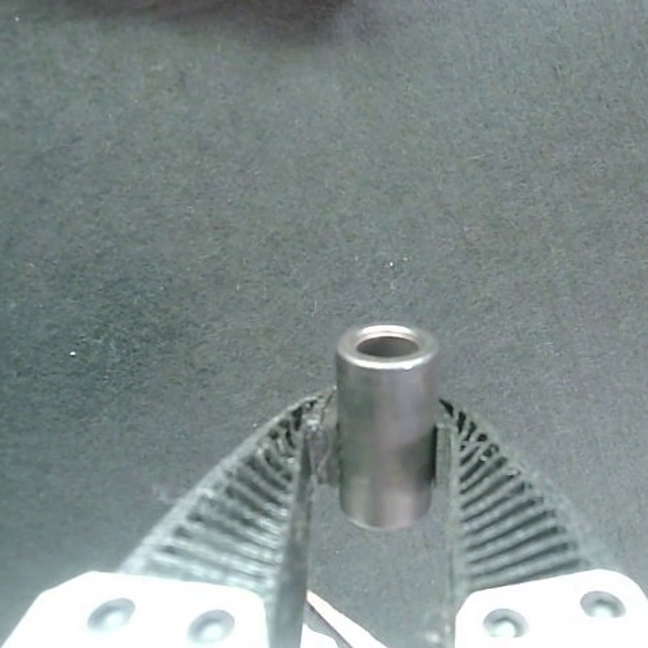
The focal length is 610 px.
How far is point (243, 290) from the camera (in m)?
0.216
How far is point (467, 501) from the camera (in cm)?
9.9
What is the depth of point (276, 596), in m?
0.081
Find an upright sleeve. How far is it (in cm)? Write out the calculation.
Location: (389, 392)
Edge pixels: (387, 324), (387, 528)
Size in the image = 528 − 324 = 204 px
Actual size ≈ 4.1 cm
Depth = focal length × actual size ÷ size in the image = 610 × 4.1 ÷ 204 = 12.3 cm
